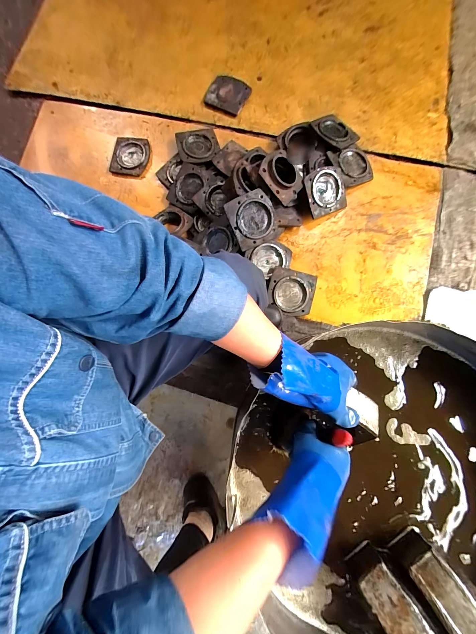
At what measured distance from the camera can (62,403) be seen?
9.01 inches

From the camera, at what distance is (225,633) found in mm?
220

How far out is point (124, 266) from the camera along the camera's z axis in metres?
0.21

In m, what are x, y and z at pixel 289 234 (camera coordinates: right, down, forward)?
(0.201, -0.318, 0.964)

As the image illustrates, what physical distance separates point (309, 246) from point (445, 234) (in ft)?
1.68

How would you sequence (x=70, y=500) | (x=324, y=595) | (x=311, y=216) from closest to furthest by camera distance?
(x=70, y=500)
(x=324, y=595)
(x=311, y=216)

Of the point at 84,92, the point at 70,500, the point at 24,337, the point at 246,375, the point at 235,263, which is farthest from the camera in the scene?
the point at 84,92

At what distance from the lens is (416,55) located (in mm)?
1196

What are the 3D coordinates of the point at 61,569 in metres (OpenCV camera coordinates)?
(-0.132, 0.188, 0.185)

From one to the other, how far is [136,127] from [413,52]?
1.44m

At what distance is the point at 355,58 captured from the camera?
125.2cm

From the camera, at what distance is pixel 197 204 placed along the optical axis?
968 millimetres

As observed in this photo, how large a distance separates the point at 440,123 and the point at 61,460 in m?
1.60

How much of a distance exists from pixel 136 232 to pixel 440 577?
2.149 feet

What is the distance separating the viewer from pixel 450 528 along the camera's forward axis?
0.46m

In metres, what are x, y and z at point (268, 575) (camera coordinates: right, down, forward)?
(0.031, 0.259, 0.250)

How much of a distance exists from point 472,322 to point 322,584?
2.893ft

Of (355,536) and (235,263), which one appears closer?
(235,263)

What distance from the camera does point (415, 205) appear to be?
96.1 cm

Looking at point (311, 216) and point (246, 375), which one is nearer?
point (246, 375)

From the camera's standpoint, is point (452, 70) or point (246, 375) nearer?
point (246, 375)

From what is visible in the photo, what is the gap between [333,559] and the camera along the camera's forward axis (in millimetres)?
455

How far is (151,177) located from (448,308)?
1.32 metres
